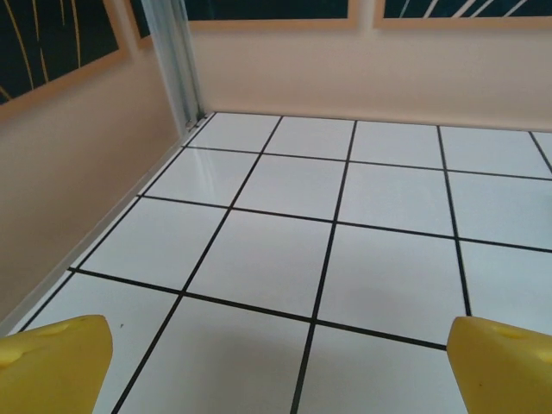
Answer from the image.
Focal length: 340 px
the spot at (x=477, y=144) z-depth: 38 centimetres
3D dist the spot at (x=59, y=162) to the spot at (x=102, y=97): 9 centimetres
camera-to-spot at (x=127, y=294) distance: 26 centimetres
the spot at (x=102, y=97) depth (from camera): 37 centimetres
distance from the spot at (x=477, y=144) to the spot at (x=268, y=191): 24 centimetres
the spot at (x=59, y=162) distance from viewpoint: 32 centimetres
